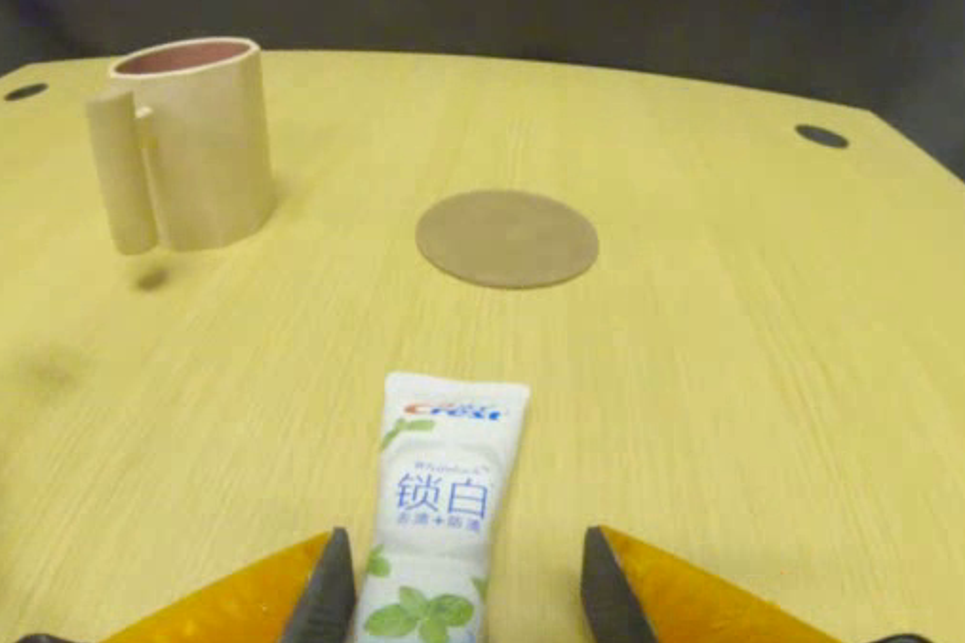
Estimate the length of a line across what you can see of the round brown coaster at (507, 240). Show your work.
Physical size: about 9.7 cm
Opposite edges: (415, 239), (598, 239)
Apparent size = 598 - 415 = 183 px
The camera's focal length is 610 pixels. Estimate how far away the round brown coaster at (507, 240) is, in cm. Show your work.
Distance = focal length * physical size / apparent size = 610 * 9.7 / 183 = 32.3 cm
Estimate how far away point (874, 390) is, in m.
0.226
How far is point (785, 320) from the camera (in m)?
0.268
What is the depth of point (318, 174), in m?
0.378
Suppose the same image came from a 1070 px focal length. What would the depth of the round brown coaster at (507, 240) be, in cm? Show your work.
Distance = focal length * physical size / apparent size = 1070 * 9.7 / 183 = 56.7 cm
